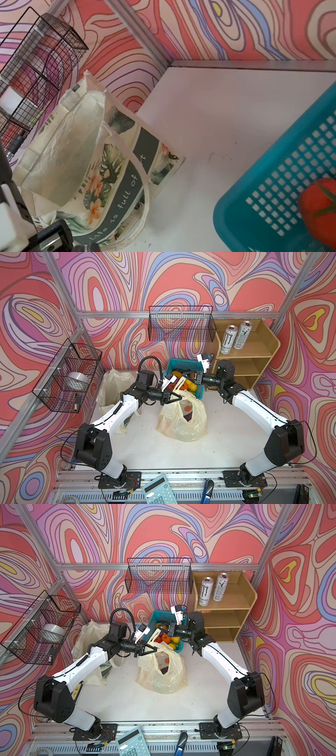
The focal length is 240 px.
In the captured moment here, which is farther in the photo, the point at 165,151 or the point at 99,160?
the point at 165,151

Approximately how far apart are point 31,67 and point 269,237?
1.935ft

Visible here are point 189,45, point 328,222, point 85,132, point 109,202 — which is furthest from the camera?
point 189,45

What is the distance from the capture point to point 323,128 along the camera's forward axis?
359 mm

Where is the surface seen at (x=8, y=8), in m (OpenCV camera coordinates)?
(-0.407, -0.292, 0.518)

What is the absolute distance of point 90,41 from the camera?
2.236ft

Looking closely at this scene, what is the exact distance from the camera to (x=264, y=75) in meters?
0.57

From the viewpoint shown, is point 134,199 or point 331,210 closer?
point 331,210

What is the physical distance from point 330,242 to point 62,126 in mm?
431

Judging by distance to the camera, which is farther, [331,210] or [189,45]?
[189,45]

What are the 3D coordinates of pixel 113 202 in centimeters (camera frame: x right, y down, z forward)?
(-10.0, 13.1, 42.0)

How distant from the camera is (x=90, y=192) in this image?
0.36 metres

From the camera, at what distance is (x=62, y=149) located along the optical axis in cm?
48.4

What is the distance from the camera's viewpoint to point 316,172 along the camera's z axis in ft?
1.22

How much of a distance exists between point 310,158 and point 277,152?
4.4 cm

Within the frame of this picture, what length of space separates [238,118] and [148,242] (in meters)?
0.29

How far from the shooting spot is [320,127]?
35.6 centimetres

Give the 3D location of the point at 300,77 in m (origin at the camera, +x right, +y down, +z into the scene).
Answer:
(0.221, -0.083, 0.530)

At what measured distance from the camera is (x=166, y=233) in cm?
47.9

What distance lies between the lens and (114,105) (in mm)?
408

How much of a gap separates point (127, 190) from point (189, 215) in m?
0.12

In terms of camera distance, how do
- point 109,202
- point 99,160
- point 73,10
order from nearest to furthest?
point 99,160 < point 109,202 < point 73,10

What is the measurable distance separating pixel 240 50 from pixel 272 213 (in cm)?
38.7
